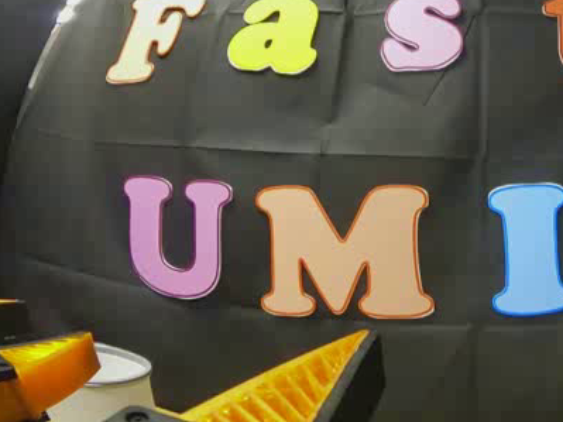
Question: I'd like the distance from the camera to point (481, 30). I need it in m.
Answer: Approximately 0.724 meters

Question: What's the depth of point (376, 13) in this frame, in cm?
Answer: Approximately 80.6 centimeters

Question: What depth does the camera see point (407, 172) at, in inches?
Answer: Approximately 28.7 inches

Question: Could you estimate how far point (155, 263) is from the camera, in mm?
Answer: Approximately 869 millimeters

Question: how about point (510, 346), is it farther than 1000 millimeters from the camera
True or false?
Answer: False

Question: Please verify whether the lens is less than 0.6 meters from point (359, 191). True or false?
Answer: False

